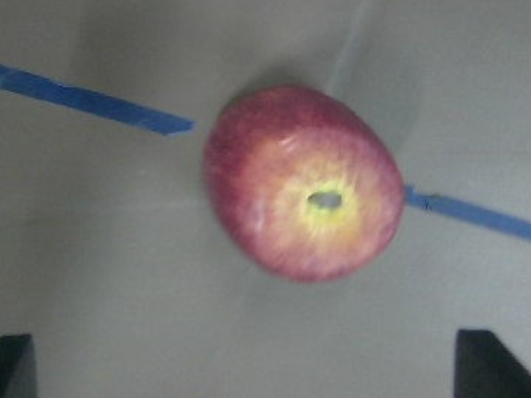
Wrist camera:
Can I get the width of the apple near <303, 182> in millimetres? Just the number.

78

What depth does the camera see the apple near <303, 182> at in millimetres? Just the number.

239

